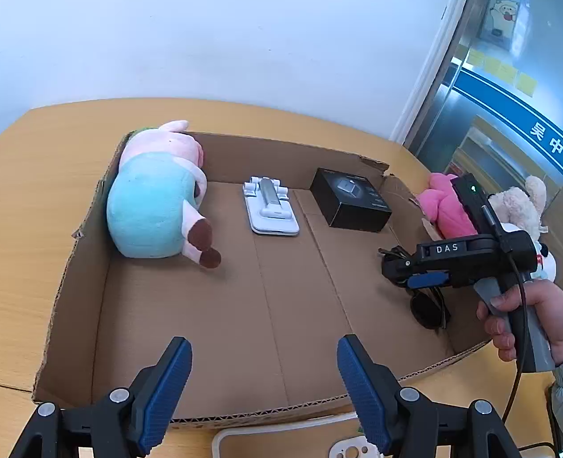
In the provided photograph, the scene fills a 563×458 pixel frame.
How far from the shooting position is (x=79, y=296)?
16.1 centimetres

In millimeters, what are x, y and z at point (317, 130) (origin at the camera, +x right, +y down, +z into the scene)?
(107, -294, 772)

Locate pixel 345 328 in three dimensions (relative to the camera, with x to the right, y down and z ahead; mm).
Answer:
(72, 106, 279)

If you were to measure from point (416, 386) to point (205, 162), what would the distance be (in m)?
0.410

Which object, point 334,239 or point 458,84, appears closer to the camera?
point 334,239

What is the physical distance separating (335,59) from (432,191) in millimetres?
516

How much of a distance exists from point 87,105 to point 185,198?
0.659 metres

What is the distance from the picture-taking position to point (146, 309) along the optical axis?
0.224m

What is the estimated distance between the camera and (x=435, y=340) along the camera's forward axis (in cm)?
30.0

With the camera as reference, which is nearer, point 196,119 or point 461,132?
point 196,119

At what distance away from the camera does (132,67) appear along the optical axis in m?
0.605

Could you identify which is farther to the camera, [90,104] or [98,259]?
[90,104]

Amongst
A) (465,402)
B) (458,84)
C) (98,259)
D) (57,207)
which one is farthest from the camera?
(458,84)

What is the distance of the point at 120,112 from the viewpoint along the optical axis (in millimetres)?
560

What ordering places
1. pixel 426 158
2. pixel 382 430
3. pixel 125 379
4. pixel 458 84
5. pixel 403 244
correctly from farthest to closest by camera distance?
pixel 426 158, pixel 458 84, pixel 403 244, pixel 125 379, pixel 382 430

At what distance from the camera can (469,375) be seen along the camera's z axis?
28.0cm

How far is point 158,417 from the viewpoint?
0.210 feet

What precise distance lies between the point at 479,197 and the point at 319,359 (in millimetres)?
232

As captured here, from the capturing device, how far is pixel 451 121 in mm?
859

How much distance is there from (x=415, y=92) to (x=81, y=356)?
3.849 feet

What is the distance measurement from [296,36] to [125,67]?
0.501 metres

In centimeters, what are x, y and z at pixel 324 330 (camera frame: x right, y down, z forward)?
(4.6, 10.5, 26.9)

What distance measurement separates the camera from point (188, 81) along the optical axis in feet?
2.285
